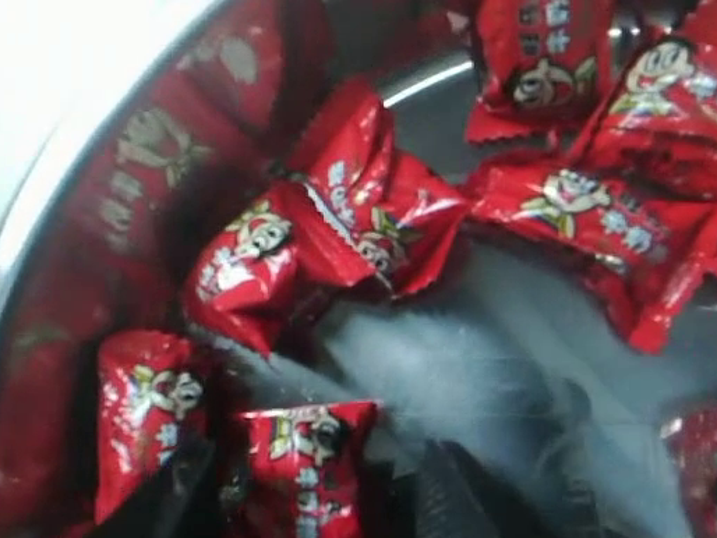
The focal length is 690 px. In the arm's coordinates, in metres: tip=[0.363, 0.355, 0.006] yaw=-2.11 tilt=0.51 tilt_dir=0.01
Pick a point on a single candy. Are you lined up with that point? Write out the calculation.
Single candy: at (297, 520)
Spot straight below the gripper: (322, 487)
Error right in the image ≈ -0.004 m
Error up in the image ≈ -0.006 m
Image right, in the arm's axes = (cos(yaw), sin(yaw)) = (cos(-2.11), sin(-2.11)) = (-0.513, -0.858)
Image up, in the arm's axes = (-sin(yaw), cos(yaw)) = (0.858, -0.513)
Move = error right × image right + error up × image up = -0.004 × (-0.513, -0.858) + (-0.006) × (0.858, -0.513) = (-0.003, 0.007) m
Target = tip + move = (0.363, 0.355) + (-0.003, 0.007) = (0.360, 0.362) m
Length of the move = √((-0.003)² + 0.007²) = 0.008 m
Lined up (within 0.02 m)? 0.008 < 0.02, so yes
